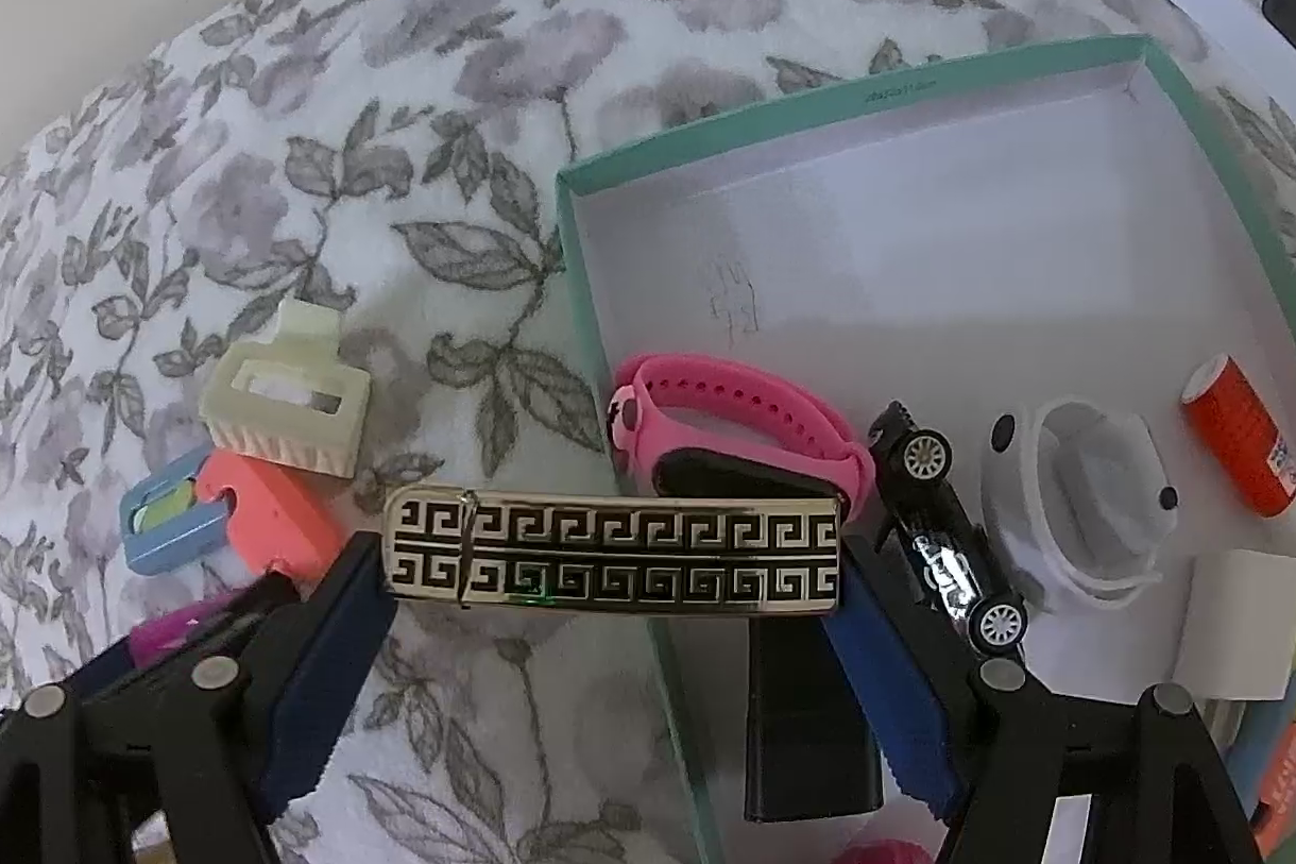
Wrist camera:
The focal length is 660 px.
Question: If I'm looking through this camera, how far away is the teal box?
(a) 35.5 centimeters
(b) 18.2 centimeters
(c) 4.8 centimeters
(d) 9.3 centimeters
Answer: b

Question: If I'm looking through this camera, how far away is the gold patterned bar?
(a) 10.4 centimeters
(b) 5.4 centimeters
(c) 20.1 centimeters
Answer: a

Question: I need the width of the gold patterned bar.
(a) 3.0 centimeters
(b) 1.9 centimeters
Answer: b

